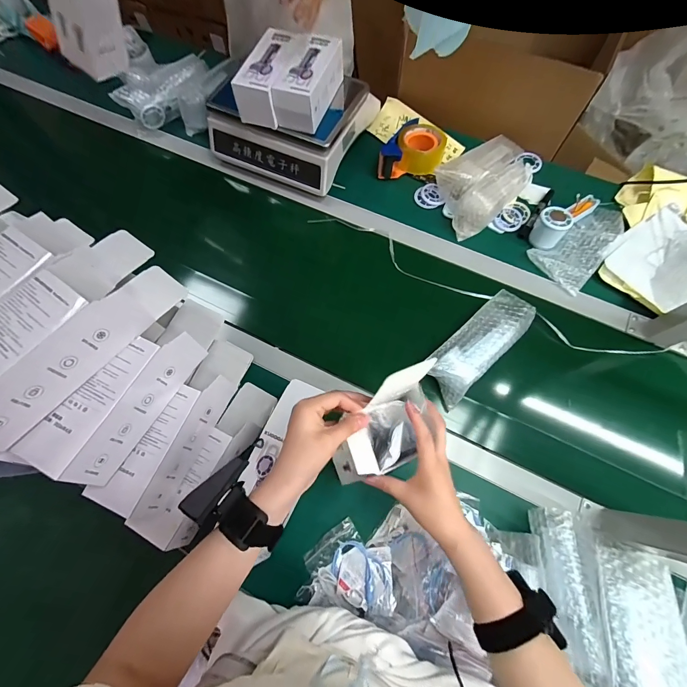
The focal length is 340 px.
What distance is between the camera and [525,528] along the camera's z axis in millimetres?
495

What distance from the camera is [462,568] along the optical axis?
1.086ft

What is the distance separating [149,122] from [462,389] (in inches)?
34.83

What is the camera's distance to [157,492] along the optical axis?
426 millimetres

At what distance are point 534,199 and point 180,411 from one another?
0.766 metres

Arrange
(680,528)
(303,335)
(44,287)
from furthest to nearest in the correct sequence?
(303,335) → (680,528) → (44,287)

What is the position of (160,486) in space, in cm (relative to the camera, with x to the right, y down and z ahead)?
(-23.0, 18.0, 42.5)

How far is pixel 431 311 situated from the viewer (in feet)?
2.561

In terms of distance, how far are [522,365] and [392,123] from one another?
0.671 m

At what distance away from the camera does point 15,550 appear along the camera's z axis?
1.336 meters

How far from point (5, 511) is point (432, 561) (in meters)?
1.684

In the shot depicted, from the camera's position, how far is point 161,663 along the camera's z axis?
0.268 metres

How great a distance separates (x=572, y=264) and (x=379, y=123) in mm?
523

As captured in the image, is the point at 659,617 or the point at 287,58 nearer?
the point at 659,617

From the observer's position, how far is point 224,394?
0.499 m

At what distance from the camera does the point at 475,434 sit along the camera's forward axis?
0.634 m

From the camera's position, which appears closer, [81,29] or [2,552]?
[81,29]

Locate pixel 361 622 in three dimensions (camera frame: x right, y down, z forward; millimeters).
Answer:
(20, 323, 392)

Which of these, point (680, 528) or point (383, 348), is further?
point (383, 348)

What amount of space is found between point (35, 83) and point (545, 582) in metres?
1.708

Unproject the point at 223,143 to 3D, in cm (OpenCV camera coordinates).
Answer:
(-25.0, -41.7, 70.6)

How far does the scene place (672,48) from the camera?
3.629 ft

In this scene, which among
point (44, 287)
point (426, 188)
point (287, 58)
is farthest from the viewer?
point (426, 188)
